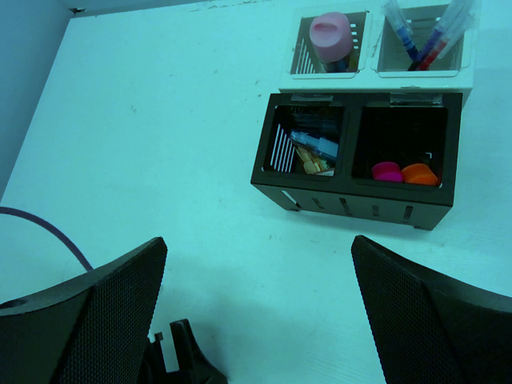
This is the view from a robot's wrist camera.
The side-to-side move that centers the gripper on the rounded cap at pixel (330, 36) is 0.071 m right.
